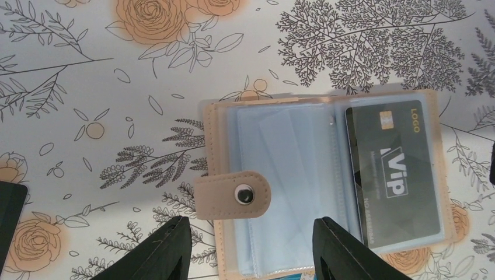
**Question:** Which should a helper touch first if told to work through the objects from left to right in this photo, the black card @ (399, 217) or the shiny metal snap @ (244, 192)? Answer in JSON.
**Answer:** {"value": "the shiny metal snap"}

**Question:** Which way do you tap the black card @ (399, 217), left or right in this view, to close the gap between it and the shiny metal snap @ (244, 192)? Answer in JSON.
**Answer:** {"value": "left"}

